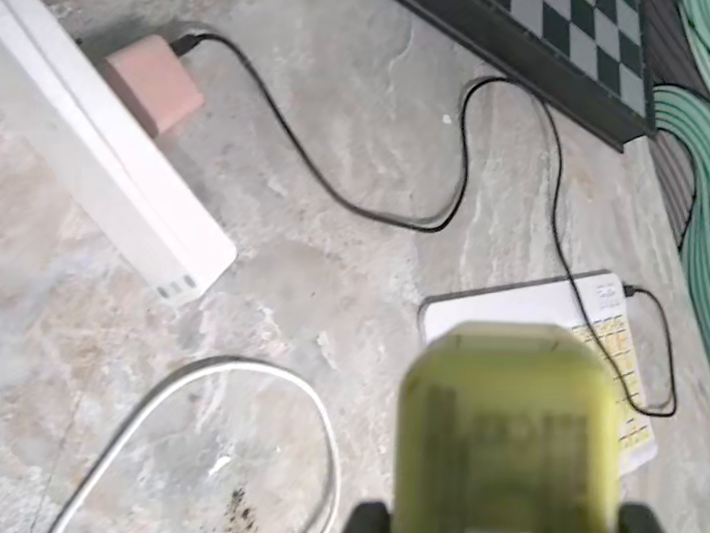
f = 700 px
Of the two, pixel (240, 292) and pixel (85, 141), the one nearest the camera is pixel (85, 141).
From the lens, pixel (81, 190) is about 350 mm away.
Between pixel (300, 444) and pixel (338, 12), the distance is 259 mm.
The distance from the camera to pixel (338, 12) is 474 mm.
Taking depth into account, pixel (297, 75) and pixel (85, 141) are 153 mm apart.
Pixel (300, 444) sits 406 mm from the camera.
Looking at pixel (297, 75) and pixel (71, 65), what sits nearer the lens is pixel (71, 65).
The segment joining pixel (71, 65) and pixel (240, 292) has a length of 135 mm.
